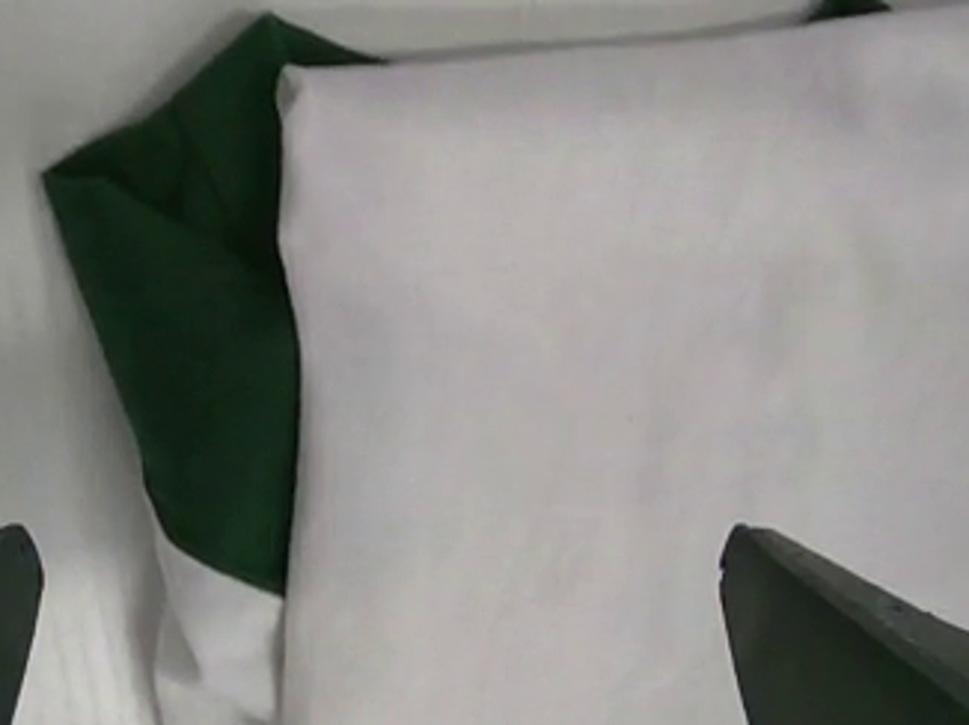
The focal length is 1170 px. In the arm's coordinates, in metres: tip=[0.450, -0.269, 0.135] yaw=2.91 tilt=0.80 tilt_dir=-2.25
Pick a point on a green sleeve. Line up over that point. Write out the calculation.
Green sleeve: at (188, 328)
Spot straight below the gripper: (188, 436)
Gap right in the picture ≈ 0.002 m
Gap up in the picture ≈ 0.021 m
Picture right, in the arm's axes = (cos(yaw), sin(yaw)) = (cos(2.91), sin(2.91)) = (-0.973, 0.230)
Picture up, in the arm's axes = (-sin(yaw), cos(yaw)) = (-0.230, -0.973)
Move = gap right · picture right + gap up · picture up = 0.002 · (-0.973, 0.230) + 0.021 · (-0.230, -0.973) = (-0.007, -0.020) m
New position = tip + move = (0.450, -0.269) + (-0.007, -0.020) = (0.443, -0.289) m
Length of the move = √((-0.007)² + (-0.020)²) = 0.021 m
Lined up already (within 0.02 m)? 0.021 ≥ 0.02, so no
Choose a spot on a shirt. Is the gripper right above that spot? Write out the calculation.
Shirt: at (708, 491)
Spot straight below the gripper: (188, 436)
Gap right in the picture ≈ 0.136 m
Gap up in the picture ≈ -0.028 m
Picture right, in the arm's axes = (cos(yaw), sin(yaw)) = (cos(2.91), sin(2.91)) = (-0.973, 0.230)
Picture up, in the arm's axes = (-sin(yaw), cos(yaw)) = (-0.230, -0.973)
Move = gap right · picture right + gap up · picture up = 0.136 · (-0.973, 0.230) + (-0.028) · (-0.230, -0.973) = (-0.126, 0.059) m
New position = tip + move = (0.450, -0.269) + (-0.126, 0.059) = (0.324, -0.210) m
Length of the move = √((-0.126)² + 0.059²) = 0.139 m
Lined up (within 0.02 m)? 0.139 ≥ 0.02, so no
